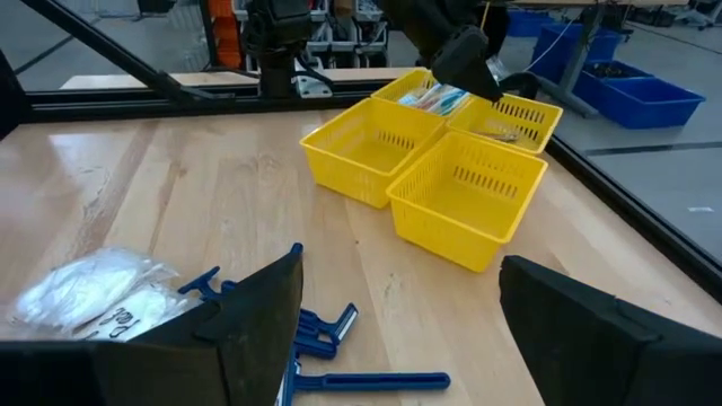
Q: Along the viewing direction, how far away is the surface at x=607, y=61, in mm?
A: About 2889 mm
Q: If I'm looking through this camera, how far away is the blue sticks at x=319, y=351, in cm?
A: About 26.0 cm
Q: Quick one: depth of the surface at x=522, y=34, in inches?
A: About 134.2 in
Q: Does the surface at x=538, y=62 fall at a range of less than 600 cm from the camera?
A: Yep
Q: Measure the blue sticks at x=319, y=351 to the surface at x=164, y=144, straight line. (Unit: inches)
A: About 14.5 in
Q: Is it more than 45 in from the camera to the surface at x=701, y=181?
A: Yep
